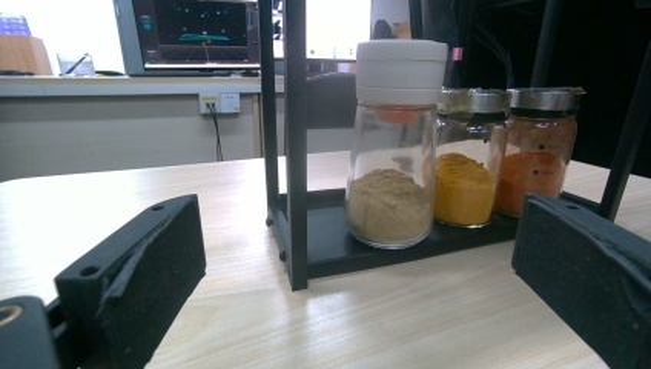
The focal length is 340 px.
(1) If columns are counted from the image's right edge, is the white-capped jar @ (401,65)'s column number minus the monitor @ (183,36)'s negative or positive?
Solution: Negative.
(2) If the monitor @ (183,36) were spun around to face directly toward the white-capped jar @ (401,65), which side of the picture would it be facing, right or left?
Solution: Right.
